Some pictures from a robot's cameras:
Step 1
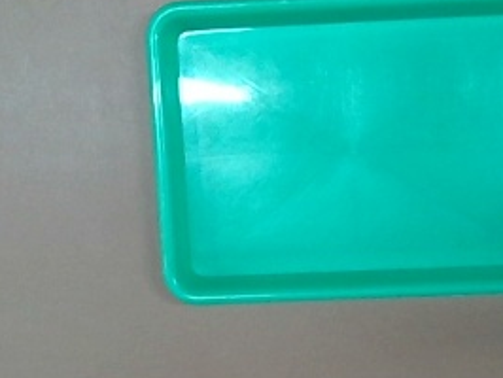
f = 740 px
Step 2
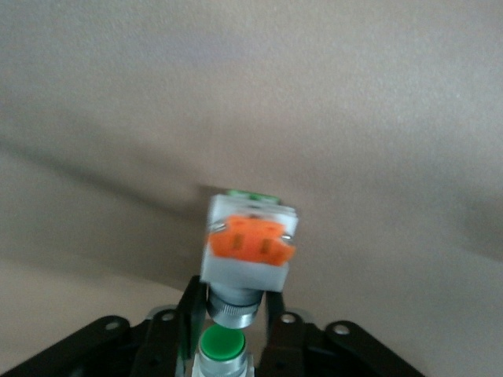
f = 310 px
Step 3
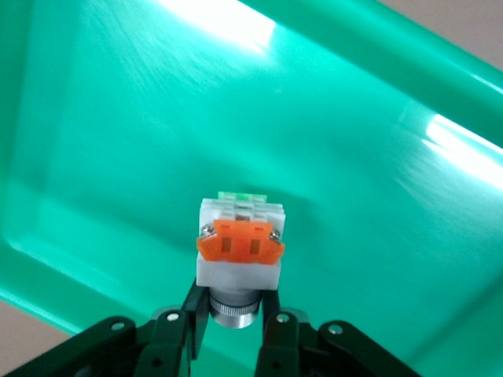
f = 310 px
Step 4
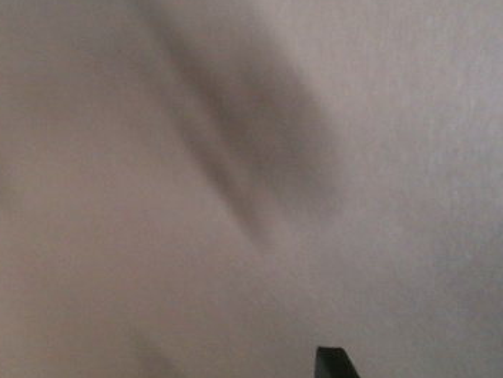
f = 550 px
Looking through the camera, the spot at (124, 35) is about 6.9 inches away.
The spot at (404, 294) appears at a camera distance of 8.0 inches.
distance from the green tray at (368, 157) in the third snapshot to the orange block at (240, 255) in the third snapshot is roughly 3.3 inches
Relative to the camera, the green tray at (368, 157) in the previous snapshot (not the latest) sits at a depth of 6.1 inches.
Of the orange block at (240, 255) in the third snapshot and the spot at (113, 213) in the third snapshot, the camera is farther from the spot at (113, 213) in the third snapshot.
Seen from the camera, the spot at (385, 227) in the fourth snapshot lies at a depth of 7.6 inches.
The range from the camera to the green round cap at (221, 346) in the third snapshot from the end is 6.3 inches.
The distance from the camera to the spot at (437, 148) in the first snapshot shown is 24.6 inches.
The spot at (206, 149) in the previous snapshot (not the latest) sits 6.6 inches from the camera.
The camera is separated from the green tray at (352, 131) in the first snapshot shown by 24.8 inches.
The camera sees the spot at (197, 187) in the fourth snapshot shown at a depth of 7.6 inches.
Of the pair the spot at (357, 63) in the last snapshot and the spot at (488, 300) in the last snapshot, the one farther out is the spot at (488, 300) in the last snapshot.
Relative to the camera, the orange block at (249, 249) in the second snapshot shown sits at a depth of 4.9 inches.
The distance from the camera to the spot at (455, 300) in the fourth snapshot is 7.9 inches.
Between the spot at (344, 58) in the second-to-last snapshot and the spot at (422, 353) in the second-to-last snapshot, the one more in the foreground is the spot at (344, 58) in the second-to-last snapshot.
